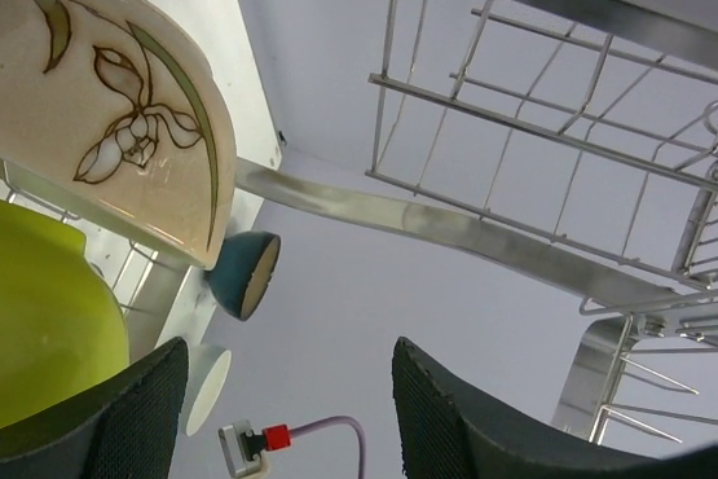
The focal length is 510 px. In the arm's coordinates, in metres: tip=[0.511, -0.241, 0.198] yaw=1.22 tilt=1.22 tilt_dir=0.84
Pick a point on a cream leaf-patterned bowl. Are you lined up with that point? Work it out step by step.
Cream leaf-patterned bowl: at (95, 123)
Spot straight below the gripper: (111, 304)
Error right in the picture ≈ 0.031 m, ignoring height (the point only appears left of the landing spot because of the viewpoint)
Error up in the picture ≈ 0.046 m
Picture right, in the arm's axes = (cos(yaw), sin(yaw)) = (cos(1.22), sin(1.22)) = (0.344, 0.939)
Picture up, in the arm's axes = (-sin(yaw), cos(yaw)) = (-0.939, 0.344)
Move = error right · picture right + error up · picture up = 0.031 · (0.344, 0.939) + 0.046 · (-0.939, 0.344) = (-0.033, 0.045) m
New position = tip + move = (0.511, -0.241) + (-0.033, 0.045) = (0.478, -0.196) m
Length of the move = √((-0.033)² + 0.045²) = 0.056 m
Lined up (within 0.02 m)? 0.056 ≥ 0.02, so no
